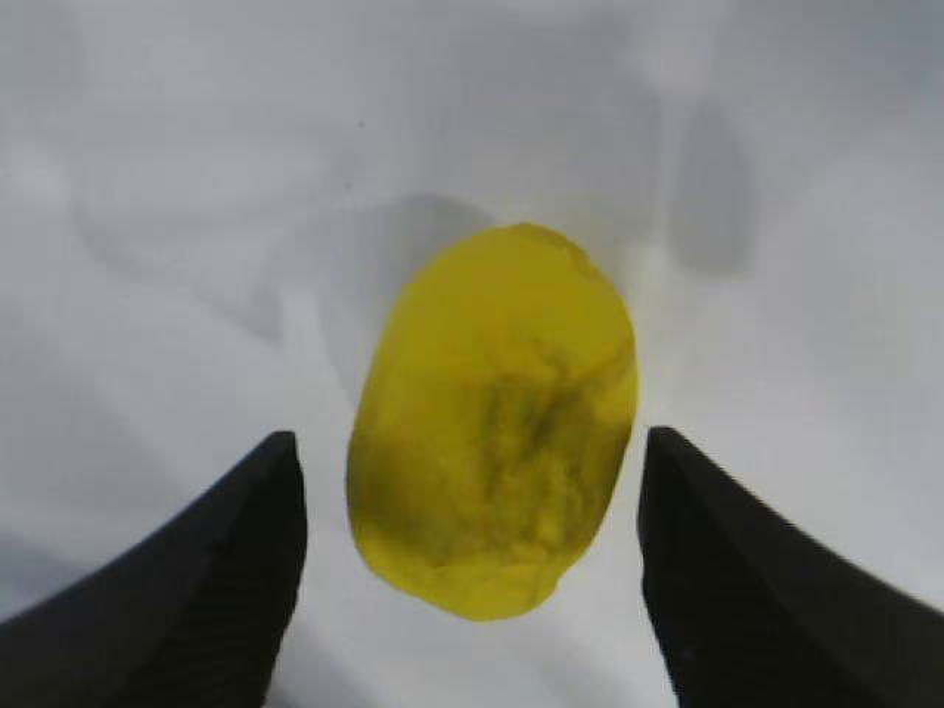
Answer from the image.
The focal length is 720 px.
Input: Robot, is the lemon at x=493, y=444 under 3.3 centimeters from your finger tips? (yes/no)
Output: Yes
